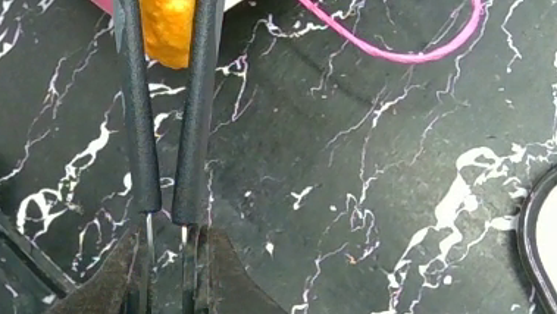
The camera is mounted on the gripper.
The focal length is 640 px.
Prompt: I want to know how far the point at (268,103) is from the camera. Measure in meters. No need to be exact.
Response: It's roughly 0.39 meters from the lens.

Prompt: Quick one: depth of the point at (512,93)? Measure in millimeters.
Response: I'd say 362 millimeters.

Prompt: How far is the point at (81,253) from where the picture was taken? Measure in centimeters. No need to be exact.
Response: About 39 centimeters from the camera.

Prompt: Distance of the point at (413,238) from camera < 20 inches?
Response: Yep.

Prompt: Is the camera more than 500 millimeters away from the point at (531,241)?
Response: Nope.

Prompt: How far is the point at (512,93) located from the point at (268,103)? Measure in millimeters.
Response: Roughly 135 millimeters.

